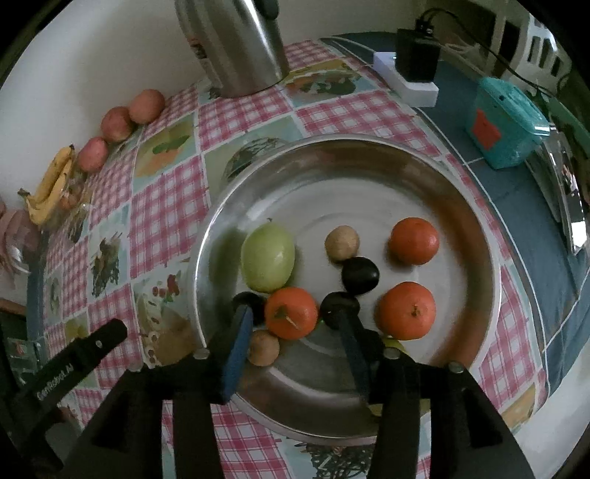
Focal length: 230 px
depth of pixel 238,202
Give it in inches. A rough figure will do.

I'd estimate 7in.

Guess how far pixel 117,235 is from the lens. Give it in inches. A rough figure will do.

Depth: 9in.

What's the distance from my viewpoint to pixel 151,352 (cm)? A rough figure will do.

It's roughly 18cm from the lens.

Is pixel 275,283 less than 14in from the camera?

yes

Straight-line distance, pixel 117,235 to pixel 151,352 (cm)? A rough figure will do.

Best guess: 17cm.

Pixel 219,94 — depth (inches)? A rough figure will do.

I'd estimate 11in.

